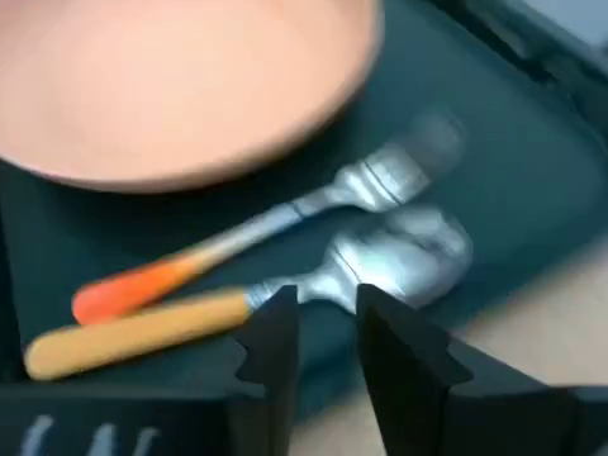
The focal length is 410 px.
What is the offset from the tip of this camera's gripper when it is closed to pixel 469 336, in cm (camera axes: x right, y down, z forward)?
(6.0, 2.4, 5.5)

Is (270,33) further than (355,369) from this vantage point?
Yes

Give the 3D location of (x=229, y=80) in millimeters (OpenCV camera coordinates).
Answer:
(-44, -88, 241)

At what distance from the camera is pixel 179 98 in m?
0.236

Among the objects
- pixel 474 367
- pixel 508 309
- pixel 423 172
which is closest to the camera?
pixel 474 367

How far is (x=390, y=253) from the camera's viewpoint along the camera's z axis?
18.0cm

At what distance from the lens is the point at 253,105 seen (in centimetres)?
22.8

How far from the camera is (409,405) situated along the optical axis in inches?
2.78

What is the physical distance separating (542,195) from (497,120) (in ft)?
0.164

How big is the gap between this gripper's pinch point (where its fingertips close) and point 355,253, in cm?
7.5

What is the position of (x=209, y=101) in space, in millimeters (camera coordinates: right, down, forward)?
(-55, -73, 233)

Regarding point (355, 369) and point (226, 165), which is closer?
point (355, 369)

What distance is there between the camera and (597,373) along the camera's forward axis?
0.156 m

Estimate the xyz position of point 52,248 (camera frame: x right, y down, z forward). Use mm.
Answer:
(-121, 10, 190)

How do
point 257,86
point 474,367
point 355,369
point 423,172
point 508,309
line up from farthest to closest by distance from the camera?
point 257,86, point 423,172, point 508,309, point 355,369, point 474,367

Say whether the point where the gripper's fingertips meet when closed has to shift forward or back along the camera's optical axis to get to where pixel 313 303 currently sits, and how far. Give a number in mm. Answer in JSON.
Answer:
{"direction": "forward", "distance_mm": 63}

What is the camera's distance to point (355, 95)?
0.235 meters

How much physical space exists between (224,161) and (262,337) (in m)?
0.120

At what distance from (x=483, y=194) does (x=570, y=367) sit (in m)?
0.081

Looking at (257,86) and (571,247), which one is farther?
(257,86)

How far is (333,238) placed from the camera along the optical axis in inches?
7.41

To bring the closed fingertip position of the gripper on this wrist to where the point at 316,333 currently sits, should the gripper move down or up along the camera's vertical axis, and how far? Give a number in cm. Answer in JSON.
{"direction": "down", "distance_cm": 2.4}

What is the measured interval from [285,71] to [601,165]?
0.559ft

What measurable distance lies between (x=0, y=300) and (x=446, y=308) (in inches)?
7.52

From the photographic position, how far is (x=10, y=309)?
0.174 metres

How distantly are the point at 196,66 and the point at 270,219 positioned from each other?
0.398ft

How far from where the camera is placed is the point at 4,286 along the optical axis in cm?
17.8
